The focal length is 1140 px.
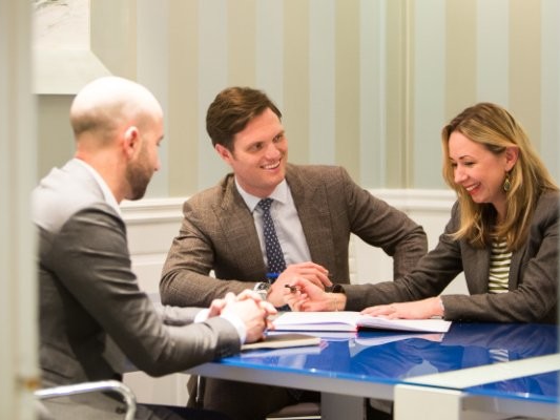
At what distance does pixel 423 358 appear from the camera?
2.80 meters

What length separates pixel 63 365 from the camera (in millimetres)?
2684

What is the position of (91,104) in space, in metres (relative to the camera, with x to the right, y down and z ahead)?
(-0.47, -0.26, 2.86)

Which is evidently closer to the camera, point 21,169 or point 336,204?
point 21,169

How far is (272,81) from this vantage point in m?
5.22

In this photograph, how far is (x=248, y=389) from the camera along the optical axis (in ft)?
12.4

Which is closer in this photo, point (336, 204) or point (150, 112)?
point (150, 112)

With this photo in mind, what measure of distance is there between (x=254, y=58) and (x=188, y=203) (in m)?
1.34

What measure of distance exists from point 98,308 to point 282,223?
58.3 inches

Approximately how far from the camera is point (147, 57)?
474cm

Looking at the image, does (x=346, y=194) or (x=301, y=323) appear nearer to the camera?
(x=301, y=323)

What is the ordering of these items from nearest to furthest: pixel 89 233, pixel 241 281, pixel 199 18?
pixel 89 233 < pixel 241 281 < pixel 199 18

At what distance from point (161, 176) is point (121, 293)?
2.21m

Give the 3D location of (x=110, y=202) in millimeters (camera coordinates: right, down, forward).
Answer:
(-416, -19, 2805)

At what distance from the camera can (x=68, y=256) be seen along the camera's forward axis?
8.62ft

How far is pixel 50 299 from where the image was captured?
2677 mm

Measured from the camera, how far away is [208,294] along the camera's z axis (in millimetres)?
3651

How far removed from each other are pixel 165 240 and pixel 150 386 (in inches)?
25.4

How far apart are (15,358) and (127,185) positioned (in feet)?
3.85

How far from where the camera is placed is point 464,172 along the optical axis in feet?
11.9

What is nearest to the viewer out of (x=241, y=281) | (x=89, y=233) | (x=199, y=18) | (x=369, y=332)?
(x=89, y=233)

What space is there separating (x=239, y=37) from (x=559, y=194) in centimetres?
201

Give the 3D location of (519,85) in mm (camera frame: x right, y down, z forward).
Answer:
(1077, -560, 5098)
